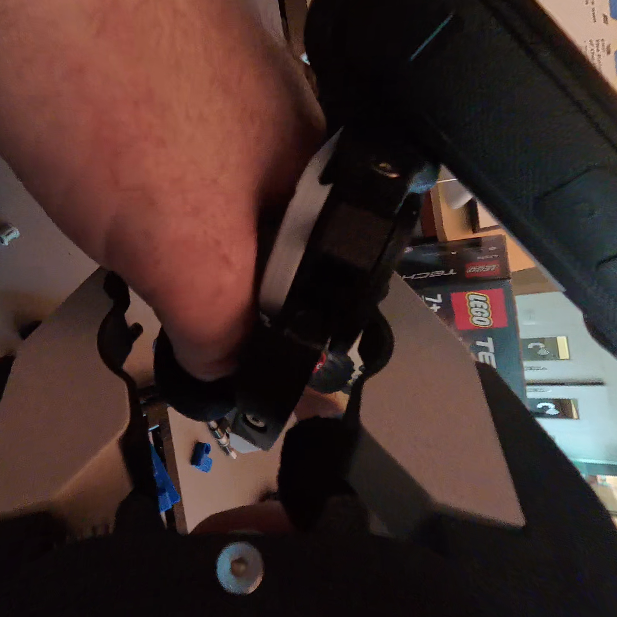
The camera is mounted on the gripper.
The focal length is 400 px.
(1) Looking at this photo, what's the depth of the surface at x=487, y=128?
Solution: 70mm.
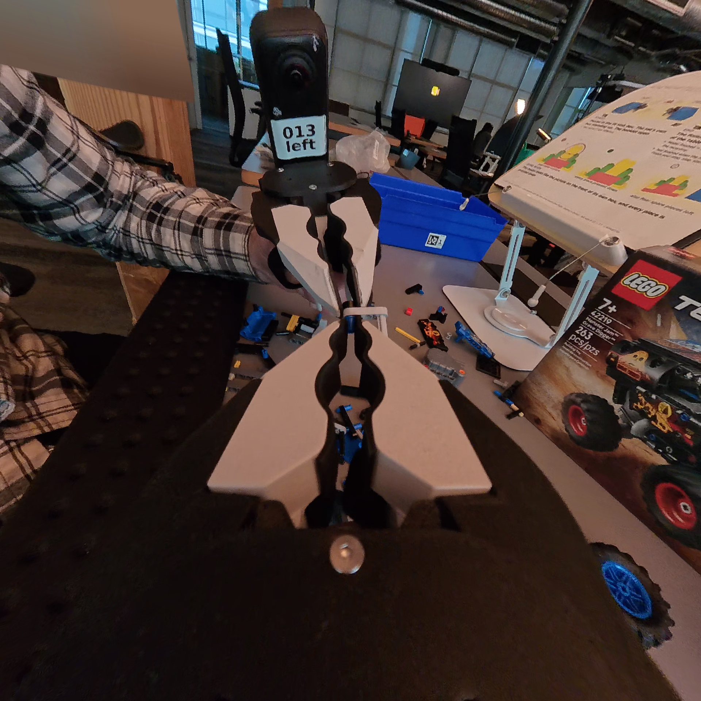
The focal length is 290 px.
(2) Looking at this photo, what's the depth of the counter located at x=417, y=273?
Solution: 583mm.
